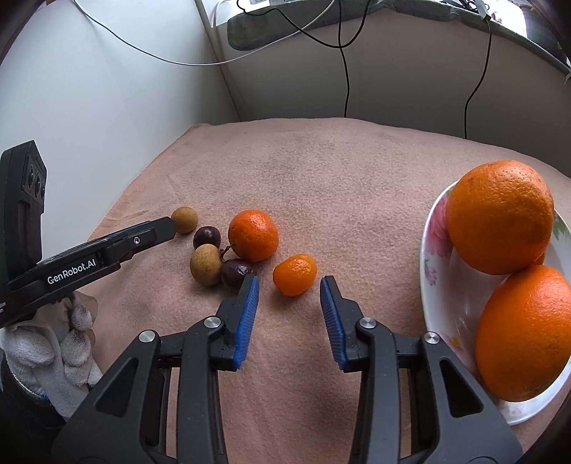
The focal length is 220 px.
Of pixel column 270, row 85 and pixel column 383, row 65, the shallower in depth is pixel column 383, row 65.
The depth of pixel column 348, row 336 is 7.1 cm.
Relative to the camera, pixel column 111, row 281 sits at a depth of 17.4 cm.
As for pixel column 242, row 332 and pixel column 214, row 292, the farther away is pixel column 214, row 292.
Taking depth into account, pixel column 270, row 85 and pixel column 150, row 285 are 41.1 cm apart.
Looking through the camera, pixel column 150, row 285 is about 16.1 cm away.
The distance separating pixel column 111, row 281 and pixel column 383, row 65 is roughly 48.1 cm.
